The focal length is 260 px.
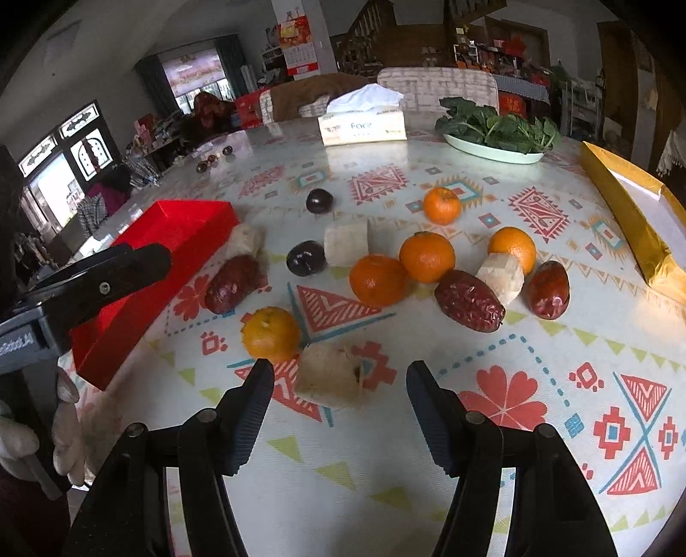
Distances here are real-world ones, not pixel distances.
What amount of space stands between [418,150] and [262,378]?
0.365 m

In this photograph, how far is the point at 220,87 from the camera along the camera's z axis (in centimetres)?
402.1

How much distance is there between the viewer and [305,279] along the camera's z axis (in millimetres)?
196

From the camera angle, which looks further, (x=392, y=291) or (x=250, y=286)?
(x=250, y=286)

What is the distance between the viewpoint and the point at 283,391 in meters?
0.142

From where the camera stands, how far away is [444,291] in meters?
0.140

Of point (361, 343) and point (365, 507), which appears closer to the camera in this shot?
point (365, 507)

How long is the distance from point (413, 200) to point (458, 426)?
222 millimetres

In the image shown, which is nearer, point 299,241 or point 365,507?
point 365,507

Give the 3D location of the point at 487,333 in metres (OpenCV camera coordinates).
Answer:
(0.088, 0.022, 0.137)

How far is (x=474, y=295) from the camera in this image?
5.05 inches

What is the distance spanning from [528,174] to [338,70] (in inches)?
115.40

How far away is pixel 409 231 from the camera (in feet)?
0.688

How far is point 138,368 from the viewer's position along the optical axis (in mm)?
172

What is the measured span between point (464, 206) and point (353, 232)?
0.127 m

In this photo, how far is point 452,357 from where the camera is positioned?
13.4 centimetres

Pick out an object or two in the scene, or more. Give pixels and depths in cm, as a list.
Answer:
- pale chunk (332, 377): 10.5 cm

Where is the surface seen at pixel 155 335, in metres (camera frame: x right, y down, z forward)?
(-0.164, 0.035, 0.192)
